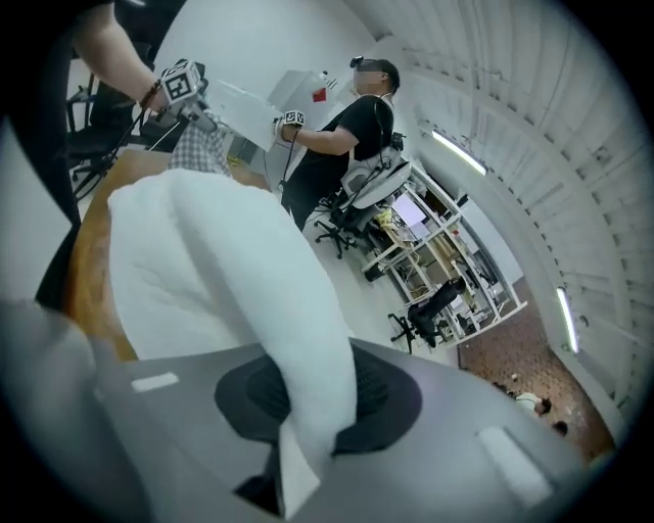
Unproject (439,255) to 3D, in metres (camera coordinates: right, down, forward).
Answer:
(1.888, -0.043, 2.318)

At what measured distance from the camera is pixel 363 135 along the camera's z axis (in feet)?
2.004

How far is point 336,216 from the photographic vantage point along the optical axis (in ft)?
6.078

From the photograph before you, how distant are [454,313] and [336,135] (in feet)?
9.134

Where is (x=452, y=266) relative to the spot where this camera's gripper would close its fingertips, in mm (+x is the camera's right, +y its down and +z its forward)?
(2088, 76, 2116)

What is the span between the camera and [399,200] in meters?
2.478

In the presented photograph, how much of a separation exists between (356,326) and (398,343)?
0.788m

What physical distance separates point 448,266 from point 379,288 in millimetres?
1265

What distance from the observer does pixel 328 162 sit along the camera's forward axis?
762mm

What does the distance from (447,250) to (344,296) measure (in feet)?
6.456

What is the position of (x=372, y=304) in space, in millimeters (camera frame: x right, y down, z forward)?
(582, 616, 1977)

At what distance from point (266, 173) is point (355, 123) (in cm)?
150.5

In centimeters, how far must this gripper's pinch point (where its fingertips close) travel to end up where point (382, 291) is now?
244.8

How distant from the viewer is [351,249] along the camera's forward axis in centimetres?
250.0

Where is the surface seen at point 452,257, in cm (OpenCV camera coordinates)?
(207.2, -0.8, 221.5)

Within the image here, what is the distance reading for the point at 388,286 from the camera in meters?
2.589

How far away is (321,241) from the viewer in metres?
2.101

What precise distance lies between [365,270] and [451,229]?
1.676 metres

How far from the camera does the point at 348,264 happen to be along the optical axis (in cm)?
220.6

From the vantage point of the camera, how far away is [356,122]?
22.52 inches
